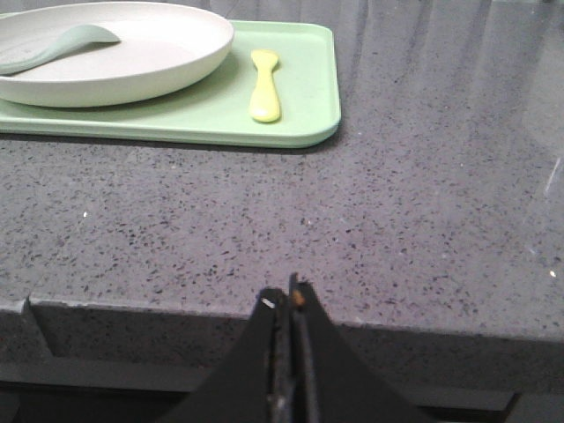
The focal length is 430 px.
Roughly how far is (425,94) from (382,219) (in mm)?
181

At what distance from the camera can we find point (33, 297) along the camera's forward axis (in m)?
0.18

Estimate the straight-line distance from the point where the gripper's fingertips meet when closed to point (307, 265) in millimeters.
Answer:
80

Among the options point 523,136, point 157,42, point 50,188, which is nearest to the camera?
point 50,188

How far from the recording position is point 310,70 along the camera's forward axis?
0.40 m

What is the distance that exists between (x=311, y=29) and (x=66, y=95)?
0.936ft

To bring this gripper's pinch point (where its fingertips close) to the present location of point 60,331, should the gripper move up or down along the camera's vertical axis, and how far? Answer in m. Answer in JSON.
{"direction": "down", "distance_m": 0.022}

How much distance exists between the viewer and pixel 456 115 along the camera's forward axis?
33.0 centimetres

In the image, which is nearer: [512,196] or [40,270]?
[40,270]

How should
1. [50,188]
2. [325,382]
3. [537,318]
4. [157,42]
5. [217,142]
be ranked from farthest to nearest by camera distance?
[157,42] > [217,142] > [50,188] > [537,318] > [325,382]

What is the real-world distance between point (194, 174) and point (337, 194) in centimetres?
8.4

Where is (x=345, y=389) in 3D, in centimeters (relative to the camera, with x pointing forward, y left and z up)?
(6.8, -1.0, -3.0)

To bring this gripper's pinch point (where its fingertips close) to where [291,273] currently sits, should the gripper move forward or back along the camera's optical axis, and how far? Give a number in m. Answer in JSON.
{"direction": "forward", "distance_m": 0.075}

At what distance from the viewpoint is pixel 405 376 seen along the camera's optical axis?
0.18 m

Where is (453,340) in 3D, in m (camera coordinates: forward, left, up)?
(0.170, -0.068, -0.054)

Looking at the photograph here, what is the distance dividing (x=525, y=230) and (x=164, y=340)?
18.1cm

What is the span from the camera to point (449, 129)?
0.31 metres

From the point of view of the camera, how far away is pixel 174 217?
222 millimetres

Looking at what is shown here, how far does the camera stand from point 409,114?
329 mm

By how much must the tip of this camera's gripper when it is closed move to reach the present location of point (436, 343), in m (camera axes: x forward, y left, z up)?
(0.055, -0.059, -0.024)

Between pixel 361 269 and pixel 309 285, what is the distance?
0.09 meters

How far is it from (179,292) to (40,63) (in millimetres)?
297

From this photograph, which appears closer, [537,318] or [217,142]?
[537,318]

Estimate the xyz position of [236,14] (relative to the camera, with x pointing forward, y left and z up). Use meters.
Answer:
(0.573, 0.056, 0.245)

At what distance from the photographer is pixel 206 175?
0.834 ft

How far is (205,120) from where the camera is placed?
1.016ft

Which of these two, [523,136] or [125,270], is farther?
[523,136]
